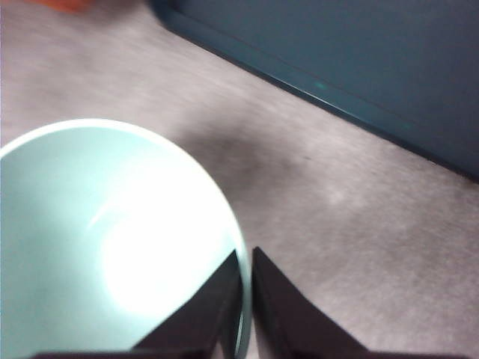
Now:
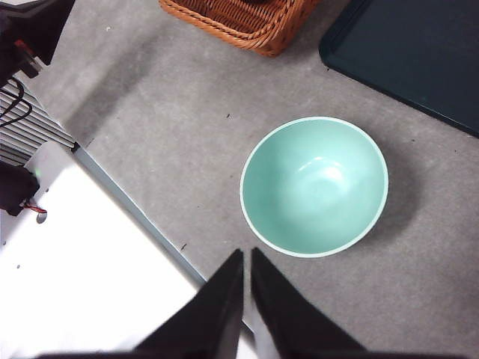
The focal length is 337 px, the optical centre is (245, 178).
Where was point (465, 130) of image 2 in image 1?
[386, 139]
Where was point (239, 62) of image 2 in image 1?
[18, 23]
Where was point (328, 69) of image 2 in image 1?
[167, 33]
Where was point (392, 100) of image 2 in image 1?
[272, 89]
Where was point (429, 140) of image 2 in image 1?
[333, 158]
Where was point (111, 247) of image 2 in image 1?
out of view
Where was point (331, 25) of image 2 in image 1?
out of view
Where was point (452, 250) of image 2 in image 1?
[382, 349]
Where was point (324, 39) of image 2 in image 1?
out of view
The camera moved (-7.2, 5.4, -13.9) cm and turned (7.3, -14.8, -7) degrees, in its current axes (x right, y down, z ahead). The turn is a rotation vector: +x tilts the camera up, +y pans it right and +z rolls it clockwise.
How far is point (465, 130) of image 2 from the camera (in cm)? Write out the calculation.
Match in image 1: (386, 139)
Lens distortion: small
Corrected for the turn = (386, 139) rotated by (-7.3, 14.8, 7) degrees = (504, 206)
Parallax in y = 206 − 130 = 76 px
Pixels from centre = 206 − 178 = 28 px
Depth = (focal length × move down − pixels from centre × move ahead) ÷ parallax = (337 × 5.4 − 28 × (-13.9)) ÷ 76 = (1819.8 − (-389.2)) ÷ 76 = 2209 ÷ 76 = 29.1 cm
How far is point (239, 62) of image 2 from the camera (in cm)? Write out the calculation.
Match in image 1: (18, 23)
Lens distortion: small
Corrected for the turn = (18, 23) rotated by (-7.3, 14.8, 7) degrees = (149, 69)
Parallax in x = 149 − 239 = -90 px
Pixels from centre = 149 − 245 = -96 px
Depth = (focal length × move right − pixels from centre × move ahead) ÷ parallax = (337 × (-7.2) − (-96) × (-13.9)) ÷ (-90) = (-2426.4 − 1334.4) ÷ (-90) = -3760.8 ÷ (-90) = 41.8 cm
